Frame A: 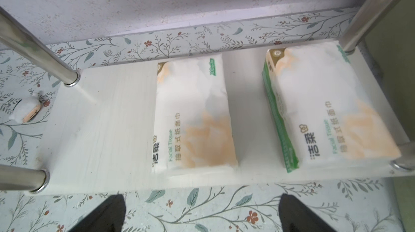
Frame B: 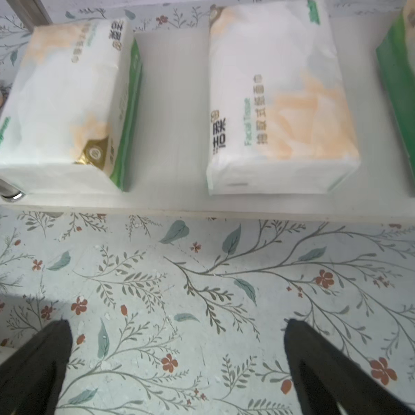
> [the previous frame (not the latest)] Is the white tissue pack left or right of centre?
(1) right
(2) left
(1)
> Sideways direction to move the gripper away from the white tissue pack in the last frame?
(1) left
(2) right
(1)
